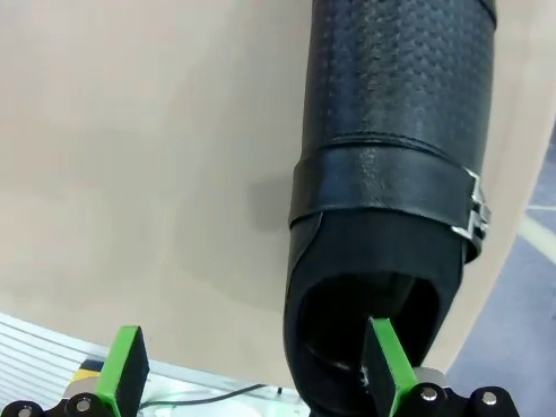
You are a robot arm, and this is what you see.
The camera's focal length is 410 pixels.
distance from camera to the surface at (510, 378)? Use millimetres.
About 1488 mm.
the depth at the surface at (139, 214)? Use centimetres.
About 24.9 cm.
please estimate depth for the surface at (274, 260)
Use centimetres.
About 25.2 cm.
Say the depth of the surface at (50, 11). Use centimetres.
About 19.3 cm.
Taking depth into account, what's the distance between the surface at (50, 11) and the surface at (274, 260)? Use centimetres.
About 20.3 cm.
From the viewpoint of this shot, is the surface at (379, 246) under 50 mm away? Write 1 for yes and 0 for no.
0
